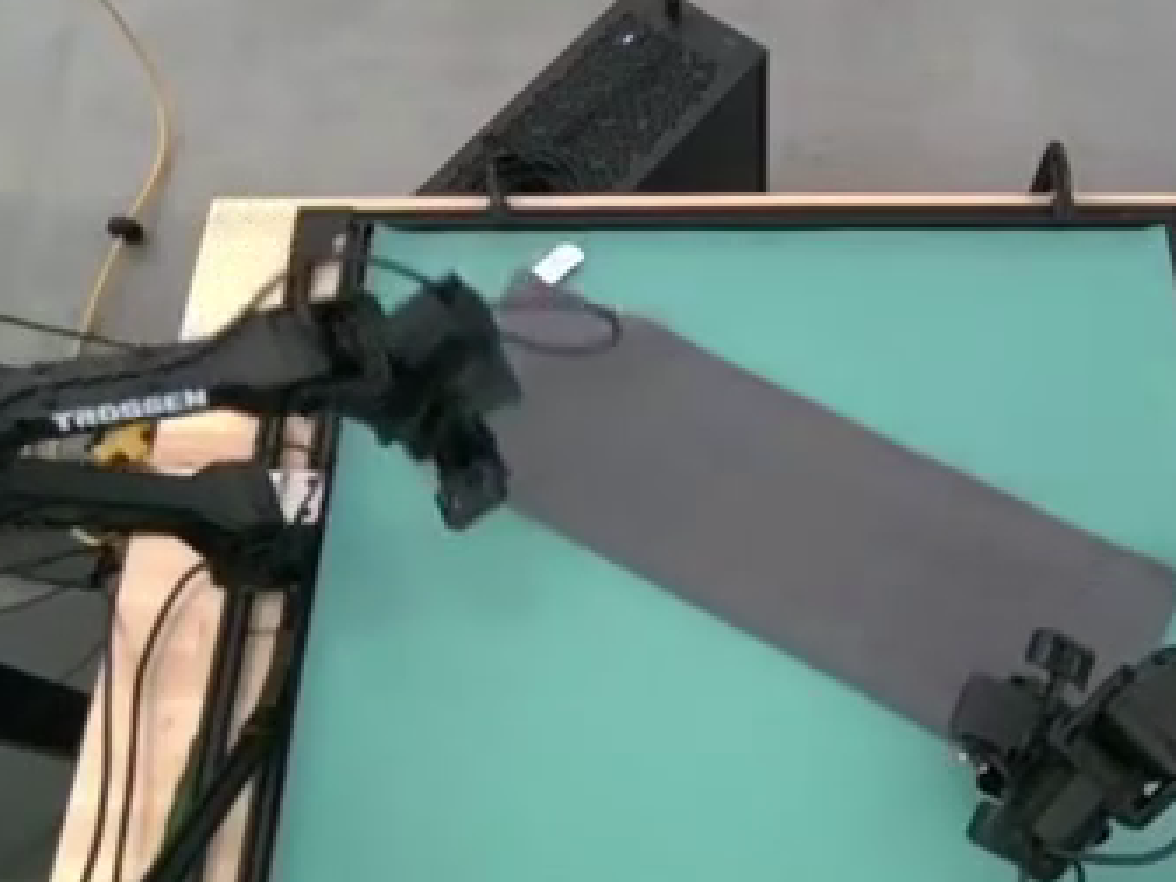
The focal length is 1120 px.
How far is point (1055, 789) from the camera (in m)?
0.761
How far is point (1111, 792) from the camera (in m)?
0.752
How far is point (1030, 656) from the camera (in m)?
0.909
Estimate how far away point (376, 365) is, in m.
0.801
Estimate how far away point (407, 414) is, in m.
0.865
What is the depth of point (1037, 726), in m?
0.849
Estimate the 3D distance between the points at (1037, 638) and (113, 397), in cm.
70.4
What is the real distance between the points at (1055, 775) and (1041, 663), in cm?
14.1
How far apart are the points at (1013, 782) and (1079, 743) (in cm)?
14.6
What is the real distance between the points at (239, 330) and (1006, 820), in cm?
62.5
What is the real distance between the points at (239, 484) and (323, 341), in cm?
20.7
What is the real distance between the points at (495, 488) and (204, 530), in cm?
23.7
